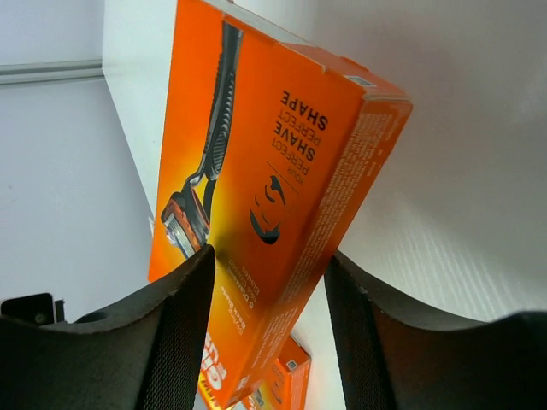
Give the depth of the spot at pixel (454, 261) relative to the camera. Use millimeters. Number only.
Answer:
143
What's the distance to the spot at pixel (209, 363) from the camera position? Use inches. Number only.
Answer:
7.0
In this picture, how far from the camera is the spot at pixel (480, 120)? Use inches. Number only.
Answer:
4.6
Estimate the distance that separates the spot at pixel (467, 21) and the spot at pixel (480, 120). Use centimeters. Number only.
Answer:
3.3
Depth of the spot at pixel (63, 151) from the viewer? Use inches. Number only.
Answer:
26.0
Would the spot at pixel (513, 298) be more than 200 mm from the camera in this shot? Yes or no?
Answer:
no
